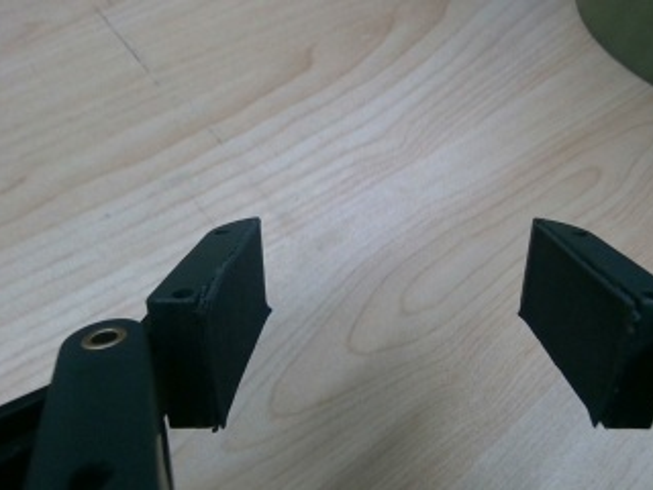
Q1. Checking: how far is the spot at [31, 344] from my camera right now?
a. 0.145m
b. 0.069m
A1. a

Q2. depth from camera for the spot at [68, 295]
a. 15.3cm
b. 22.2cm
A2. a

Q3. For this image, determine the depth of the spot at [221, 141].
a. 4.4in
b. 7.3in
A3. b

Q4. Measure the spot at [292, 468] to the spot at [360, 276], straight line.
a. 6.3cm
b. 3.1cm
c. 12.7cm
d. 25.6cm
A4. a

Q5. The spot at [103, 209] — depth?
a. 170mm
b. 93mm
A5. a

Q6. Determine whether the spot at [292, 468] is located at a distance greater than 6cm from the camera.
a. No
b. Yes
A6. b

